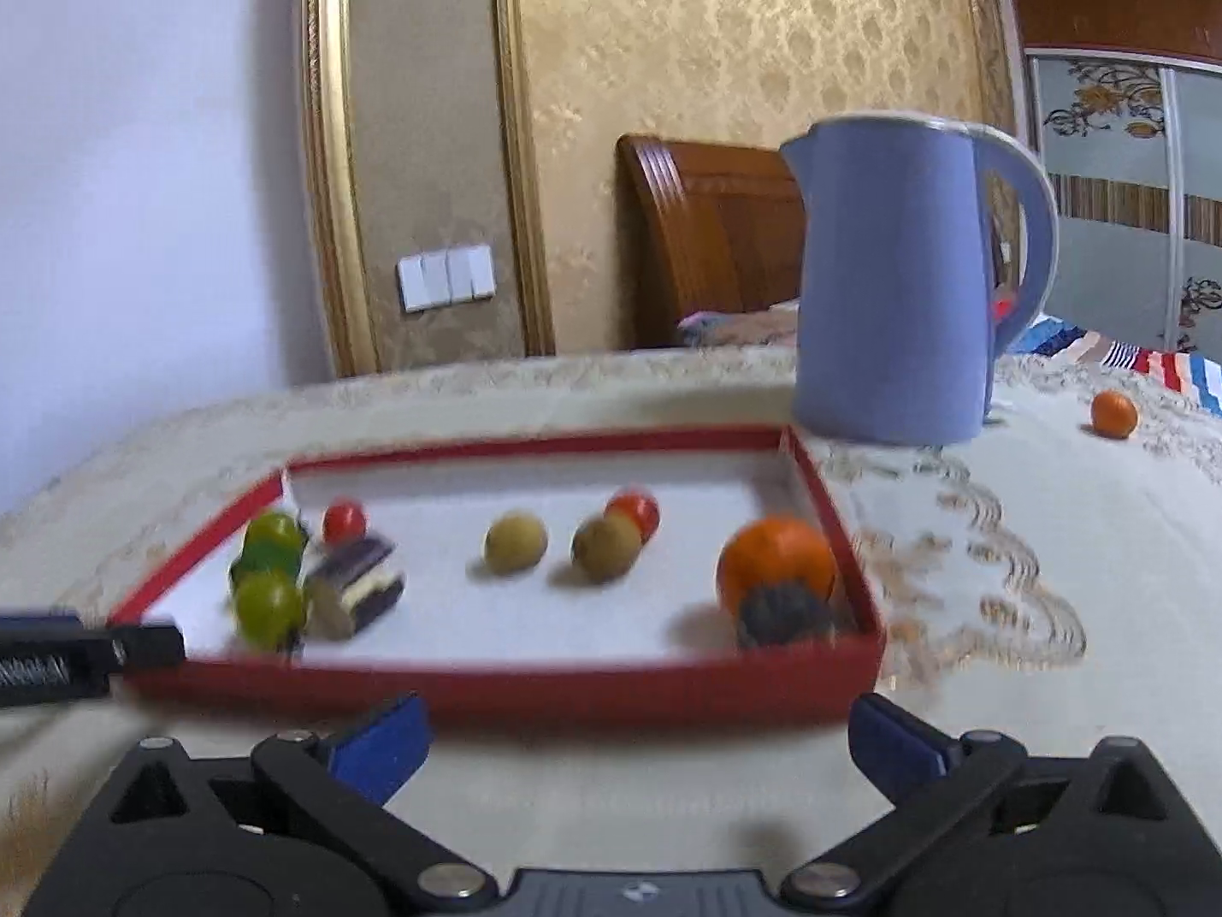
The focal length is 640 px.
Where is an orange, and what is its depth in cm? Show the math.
Location: (776, 559)
Endpoints: (715, 571), (831, 553)
Apparent size = √((831 - 715)² + (571 - 553)²) = 117 px
Real size ≈ 4.3 cm
Depth = focal length · real size / apparent size = 640 · 4.3 / 117 = 23.5 cm
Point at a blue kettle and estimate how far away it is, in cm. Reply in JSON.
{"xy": [904, 283], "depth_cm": 36.7}
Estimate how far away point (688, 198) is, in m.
1.199
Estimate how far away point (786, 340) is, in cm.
108.8
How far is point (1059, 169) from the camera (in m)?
2.423
